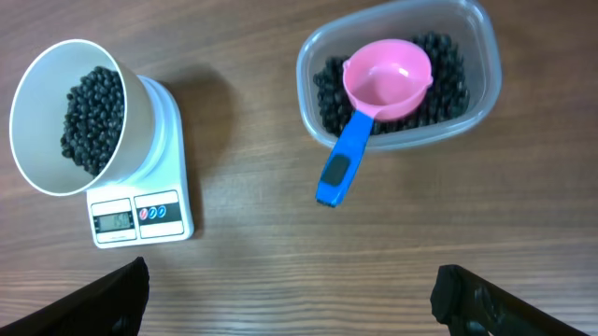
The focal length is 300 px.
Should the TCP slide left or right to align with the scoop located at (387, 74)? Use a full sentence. Relative to the end effector, the scoop located at (387, 74) falls on the right.
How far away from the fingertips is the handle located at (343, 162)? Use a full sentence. Measured at the fingertips, my distance to the handle located at (343, 162) is 157 millimetres.
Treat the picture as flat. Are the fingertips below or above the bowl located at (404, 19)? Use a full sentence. In the picture, the fingertips are below the bowl located at (404, 19).
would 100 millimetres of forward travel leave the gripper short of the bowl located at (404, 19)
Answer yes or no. Yes.
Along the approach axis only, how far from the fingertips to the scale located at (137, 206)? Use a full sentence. The gripper's remaining advance to be level with the scale located at (137, 206) is 254 millimetres.
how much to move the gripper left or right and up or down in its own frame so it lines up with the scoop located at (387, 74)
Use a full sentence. The sideways and vertical offset from the gripper's axis to the scoop located at (387, 74) is 87 millimetres right and 32 millimetres up.
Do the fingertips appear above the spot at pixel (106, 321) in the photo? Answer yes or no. Yes.
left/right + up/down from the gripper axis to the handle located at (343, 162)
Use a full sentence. The sideways and vertical offset from the gripper's axis to the handle located at (343, 162) is 37 millimetres right and 26 millimetres down.
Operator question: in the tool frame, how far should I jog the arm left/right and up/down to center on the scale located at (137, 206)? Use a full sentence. The in-plane displacement from the gripper axis to the scale located at (137, 206) amounts to 202 millimetres left and 133 millimetres down.
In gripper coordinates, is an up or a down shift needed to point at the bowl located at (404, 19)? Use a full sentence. For pointing at the bowl located at (404, 19), the required vertical shift in the gripper frame is up.
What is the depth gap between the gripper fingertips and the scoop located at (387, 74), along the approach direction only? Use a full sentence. The along-axis distance from the fingertips to the scoop located at (387, 74) works out to 232 millimetres.
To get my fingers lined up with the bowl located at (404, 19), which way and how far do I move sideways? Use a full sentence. Measured sideways from the fingers, the position of the bowl located at (404, 19) is 93 millimetres right.
